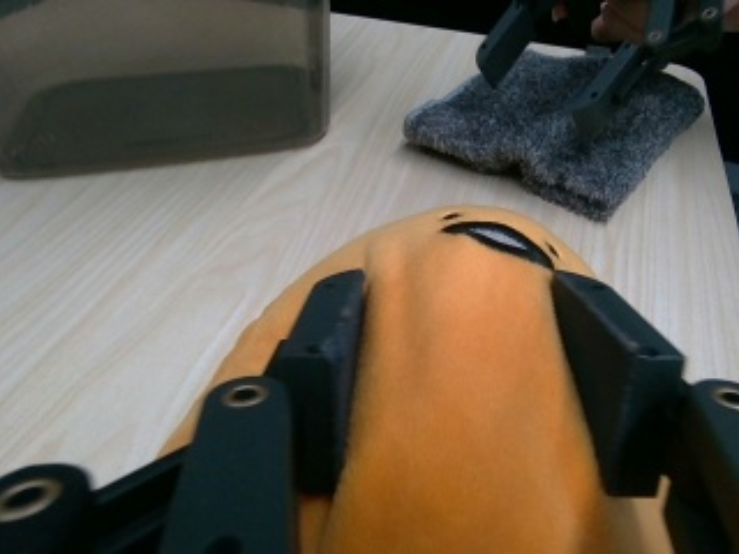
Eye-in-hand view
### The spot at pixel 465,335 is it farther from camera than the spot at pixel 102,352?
no

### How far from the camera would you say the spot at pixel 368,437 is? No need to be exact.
8cm

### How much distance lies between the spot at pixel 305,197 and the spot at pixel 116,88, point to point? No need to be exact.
11cm

